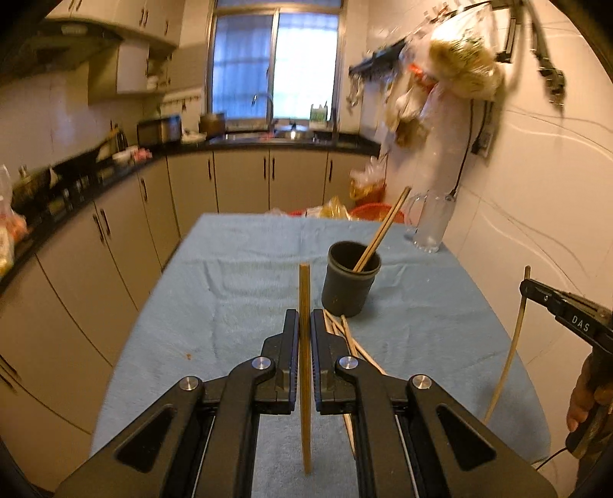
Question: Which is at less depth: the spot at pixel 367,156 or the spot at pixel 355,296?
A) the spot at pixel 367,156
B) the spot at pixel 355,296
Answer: B

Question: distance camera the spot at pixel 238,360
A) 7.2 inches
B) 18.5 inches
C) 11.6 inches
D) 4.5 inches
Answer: C

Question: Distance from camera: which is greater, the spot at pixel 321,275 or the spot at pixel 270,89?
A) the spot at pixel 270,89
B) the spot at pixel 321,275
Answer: A

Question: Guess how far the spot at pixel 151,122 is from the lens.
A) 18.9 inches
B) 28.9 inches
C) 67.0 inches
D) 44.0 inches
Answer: D

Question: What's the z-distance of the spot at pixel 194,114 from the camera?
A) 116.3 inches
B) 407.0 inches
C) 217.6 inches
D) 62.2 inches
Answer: D

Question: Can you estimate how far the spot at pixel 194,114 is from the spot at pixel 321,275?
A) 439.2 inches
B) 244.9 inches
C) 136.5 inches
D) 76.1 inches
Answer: D

